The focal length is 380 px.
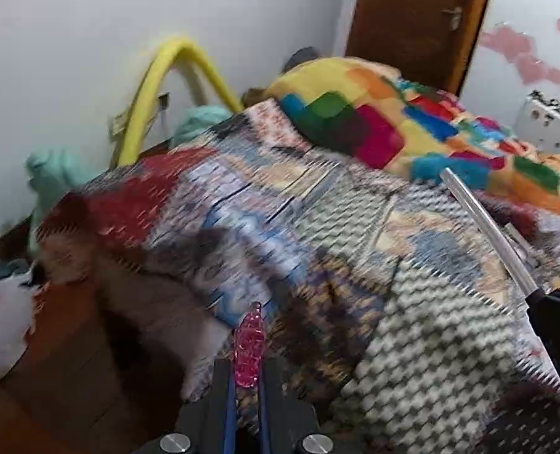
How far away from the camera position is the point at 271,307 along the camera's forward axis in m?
0.435

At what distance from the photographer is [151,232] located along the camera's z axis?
461 mm

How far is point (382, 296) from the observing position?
454mm

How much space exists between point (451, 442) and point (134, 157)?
1214 mm

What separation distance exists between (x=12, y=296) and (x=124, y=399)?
0.353 meters

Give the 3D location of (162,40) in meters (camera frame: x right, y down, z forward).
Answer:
(-0.415, -0.711, 1.244)

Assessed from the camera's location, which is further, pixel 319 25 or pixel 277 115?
pixel 319 25

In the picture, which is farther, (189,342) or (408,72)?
(408,72)

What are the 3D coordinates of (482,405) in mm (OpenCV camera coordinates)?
(265, 216, 393)

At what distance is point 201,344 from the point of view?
15.90 inches

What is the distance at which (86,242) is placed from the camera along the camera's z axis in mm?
507

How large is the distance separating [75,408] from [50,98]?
0.855m

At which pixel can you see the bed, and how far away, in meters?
(401, 272), 0.489 meters

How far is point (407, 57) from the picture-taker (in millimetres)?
2706

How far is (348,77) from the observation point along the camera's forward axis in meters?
0.956

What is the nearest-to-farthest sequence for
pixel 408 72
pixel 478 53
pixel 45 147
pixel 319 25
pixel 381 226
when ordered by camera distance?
pixel 381 226 → pixel 45 147 → pixel 478 53 → pixel 319 25 → pixel 408 72

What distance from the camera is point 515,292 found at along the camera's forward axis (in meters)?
0.502

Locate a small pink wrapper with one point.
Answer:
(249, 346)

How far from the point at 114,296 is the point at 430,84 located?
2918 millimetres
